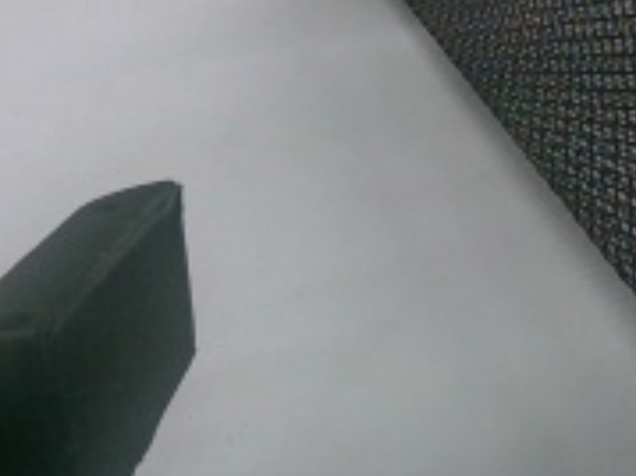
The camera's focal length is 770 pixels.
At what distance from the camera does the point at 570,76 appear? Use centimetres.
24.9 centimeters

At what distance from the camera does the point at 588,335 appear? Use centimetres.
17.8 centimeters

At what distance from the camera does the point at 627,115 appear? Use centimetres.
23.4 centimeters

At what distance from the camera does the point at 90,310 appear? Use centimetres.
8.2 centimeters

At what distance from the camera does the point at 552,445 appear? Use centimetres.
15.8 centimeters

